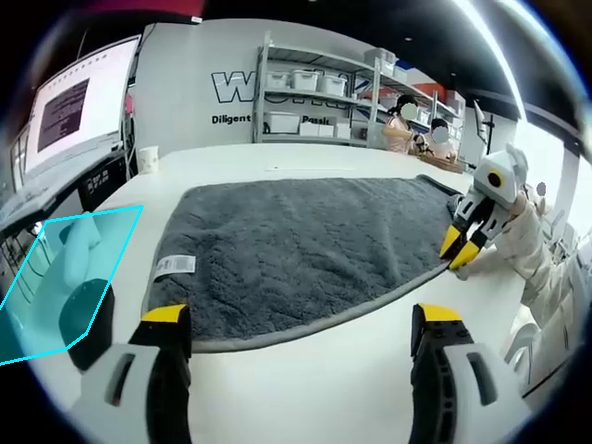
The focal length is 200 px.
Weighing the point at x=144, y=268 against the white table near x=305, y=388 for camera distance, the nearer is the white table near x=305, y=388.
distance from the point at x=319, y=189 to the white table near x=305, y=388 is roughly 35 cm
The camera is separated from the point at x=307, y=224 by 27 cm.
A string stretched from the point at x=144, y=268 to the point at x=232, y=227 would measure 13 cm.
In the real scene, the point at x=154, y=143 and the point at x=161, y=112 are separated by 44 cm, point to point.
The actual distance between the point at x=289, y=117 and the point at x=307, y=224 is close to 231 cm.
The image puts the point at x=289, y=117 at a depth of 218 cm.
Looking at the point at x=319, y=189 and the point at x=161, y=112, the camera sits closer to the point at x=319, y=189.
